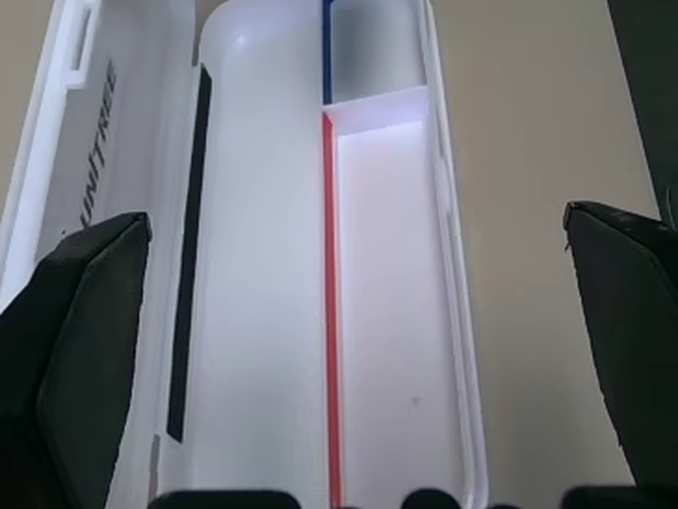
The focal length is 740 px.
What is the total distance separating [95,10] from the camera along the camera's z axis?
0.546ft

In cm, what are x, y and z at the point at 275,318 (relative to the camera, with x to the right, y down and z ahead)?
(-2.0, 1.9, 22.5)

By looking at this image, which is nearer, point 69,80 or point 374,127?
point 69,80

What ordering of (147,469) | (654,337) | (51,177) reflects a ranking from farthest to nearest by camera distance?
(147,469) → (51,177) → (654,337)

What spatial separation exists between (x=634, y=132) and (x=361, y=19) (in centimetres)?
10.7

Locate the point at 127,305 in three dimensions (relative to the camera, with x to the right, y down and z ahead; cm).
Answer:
(-3.3, 0.8, 11.2)

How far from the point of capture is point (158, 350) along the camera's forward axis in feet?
0.721

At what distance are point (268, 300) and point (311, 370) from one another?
0.028m

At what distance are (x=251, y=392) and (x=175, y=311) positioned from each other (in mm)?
37

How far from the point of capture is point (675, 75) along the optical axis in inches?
42.98

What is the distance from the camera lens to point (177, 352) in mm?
224

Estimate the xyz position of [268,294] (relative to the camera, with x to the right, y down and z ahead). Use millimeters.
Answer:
(-23, 12, 229)

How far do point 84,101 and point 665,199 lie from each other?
37.1 centimetres

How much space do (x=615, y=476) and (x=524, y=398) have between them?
2.8 centimetres

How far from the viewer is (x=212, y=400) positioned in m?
0.218

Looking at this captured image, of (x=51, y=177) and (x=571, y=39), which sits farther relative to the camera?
(x=571, y=39)

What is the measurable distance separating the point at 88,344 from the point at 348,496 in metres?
0.118

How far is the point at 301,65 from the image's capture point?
0.877 feet

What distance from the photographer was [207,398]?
219 mm

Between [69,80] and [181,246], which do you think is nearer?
[69,80]

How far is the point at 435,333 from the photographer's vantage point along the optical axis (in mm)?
210

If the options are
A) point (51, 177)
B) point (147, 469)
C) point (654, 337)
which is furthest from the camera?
point (147, 469)

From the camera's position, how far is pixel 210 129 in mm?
265
